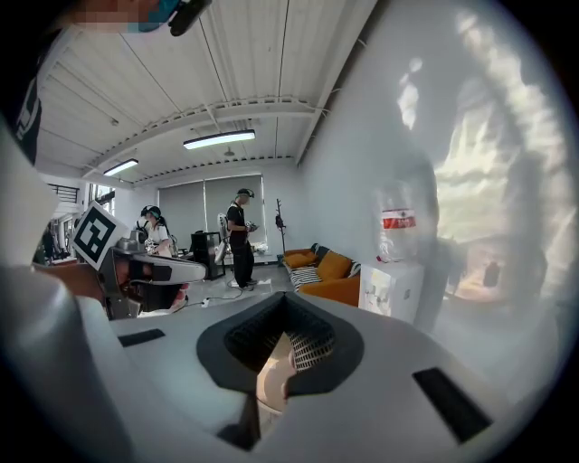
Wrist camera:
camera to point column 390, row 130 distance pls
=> Around 29.1 inches.
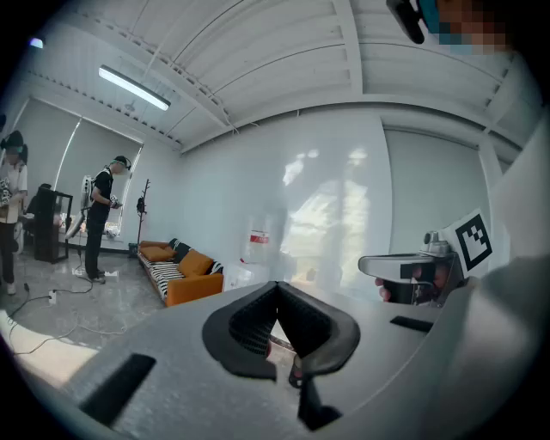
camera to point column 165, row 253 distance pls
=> Around 69.2 inches.
